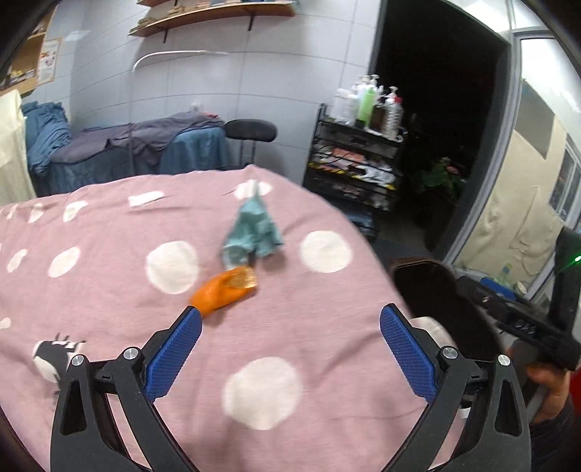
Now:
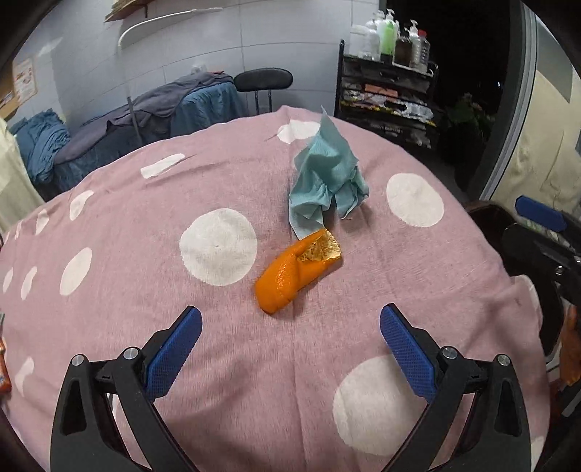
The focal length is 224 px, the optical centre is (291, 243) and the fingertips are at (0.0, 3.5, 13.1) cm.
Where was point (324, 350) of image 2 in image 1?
[229, 350]
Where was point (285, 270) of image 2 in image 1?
[211, 291]
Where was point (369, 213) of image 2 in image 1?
[285, 258]
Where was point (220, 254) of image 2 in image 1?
[172, 272]
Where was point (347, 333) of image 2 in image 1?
[248, 341]
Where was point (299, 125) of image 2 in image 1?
[254, 185]
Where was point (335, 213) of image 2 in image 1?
[256, 256]
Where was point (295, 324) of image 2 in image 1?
[214, 330]
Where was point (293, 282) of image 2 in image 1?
[215, 301]
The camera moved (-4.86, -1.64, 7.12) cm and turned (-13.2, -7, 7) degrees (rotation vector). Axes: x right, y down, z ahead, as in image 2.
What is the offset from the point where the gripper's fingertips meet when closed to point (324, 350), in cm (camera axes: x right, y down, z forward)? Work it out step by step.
Match in image 1: (229, 350)
Lens distortion: too large to triangulate
Depth ≈ 15.0 cm
Right of the camera ≈ 2.4 cm
Down from the camera ≈ 7.8 cm
From the fingertips = (right, down, depth) - fingertips = (2.4, 7.8, 15.0) - (0.0, 3.5, 13.1) = (2.4, 4.3, 1.9) cm
If I closed now, would that point be between the fingertips? no
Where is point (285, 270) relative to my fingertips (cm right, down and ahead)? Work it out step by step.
Match in image 1: (211, 291)
Lens distortion: too large to triangulate
Depth ≈ 17.0 cm
Right of the camera = (x - centre x) × depth / focal length = (285 - 291) × 17.0 / 224 = -0.5 cm
Down from the camera = (y - centre y) × depth / focal length = (270 - 243) × 17.0 / 224 = 2.0 cm
From the fingertips = (right, down, depth) - fingertips = (-0.5, 2.0, 17.0) - (0.0, 3.5, 13.1) = (-0.5, -1.5, 3.9) cm
If I closed now, would that point be between the fingertips? no
